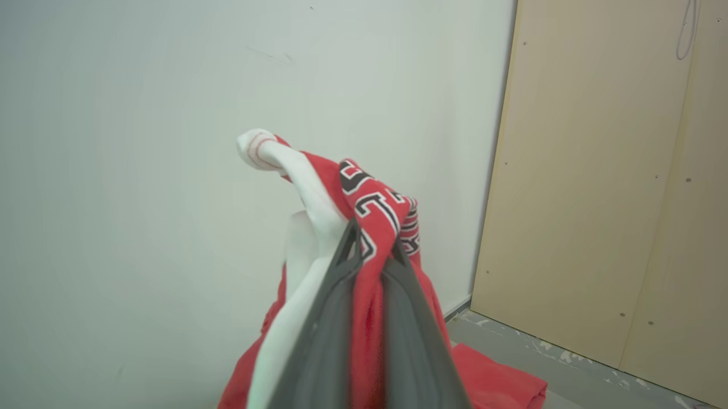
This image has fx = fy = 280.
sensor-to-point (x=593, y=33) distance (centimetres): 92
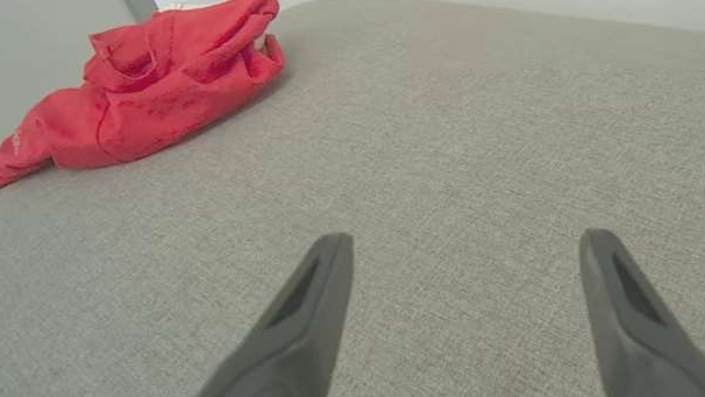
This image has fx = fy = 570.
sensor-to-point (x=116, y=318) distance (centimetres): 31
